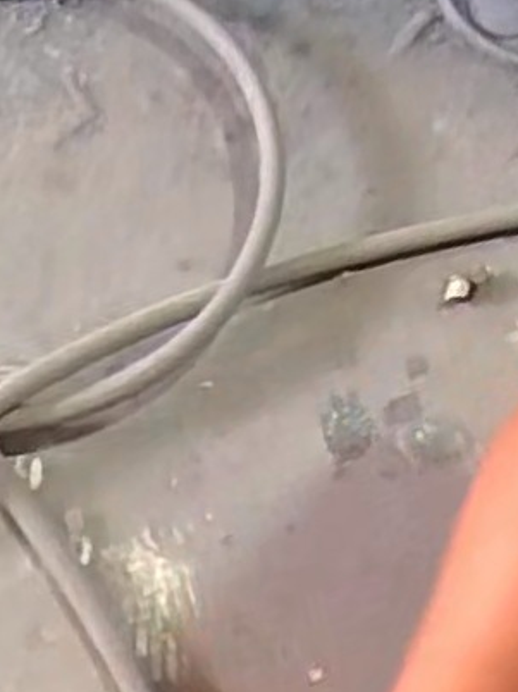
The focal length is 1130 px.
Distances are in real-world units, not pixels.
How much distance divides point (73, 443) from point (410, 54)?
0.345m

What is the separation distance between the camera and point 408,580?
623mm

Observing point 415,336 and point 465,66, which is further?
point 465,66

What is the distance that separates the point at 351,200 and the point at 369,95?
82 millimetres

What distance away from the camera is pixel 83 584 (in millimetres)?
612

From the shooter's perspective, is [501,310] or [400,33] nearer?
[501,310]

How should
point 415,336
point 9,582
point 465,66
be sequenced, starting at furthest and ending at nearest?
point 465,66 > point 415,336 > point 9,582

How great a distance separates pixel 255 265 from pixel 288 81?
0.503ft

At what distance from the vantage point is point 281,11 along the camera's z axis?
0.765 m

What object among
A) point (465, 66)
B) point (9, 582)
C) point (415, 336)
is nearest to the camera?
point (9, 582)

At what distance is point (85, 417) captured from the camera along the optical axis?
63.5cm

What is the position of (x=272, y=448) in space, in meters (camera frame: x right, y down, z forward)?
(0.008, 0.057, 0.645)

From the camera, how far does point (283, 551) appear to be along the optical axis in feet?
2.059

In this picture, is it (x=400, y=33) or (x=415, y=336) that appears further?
(x=400, y=33)

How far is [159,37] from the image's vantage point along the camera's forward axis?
0.742m

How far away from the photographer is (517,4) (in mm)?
770

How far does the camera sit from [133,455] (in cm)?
64.0

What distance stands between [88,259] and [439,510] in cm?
25.5

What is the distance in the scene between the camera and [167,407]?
0.649 m

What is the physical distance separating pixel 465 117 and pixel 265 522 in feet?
0.979

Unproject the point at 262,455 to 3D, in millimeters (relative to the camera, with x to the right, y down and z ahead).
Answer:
(2, 60, 643)

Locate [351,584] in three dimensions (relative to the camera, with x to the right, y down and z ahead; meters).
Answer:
(0.050, 0.126, 0.622)

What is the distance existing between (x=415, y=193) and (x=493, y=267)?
0.223 feet
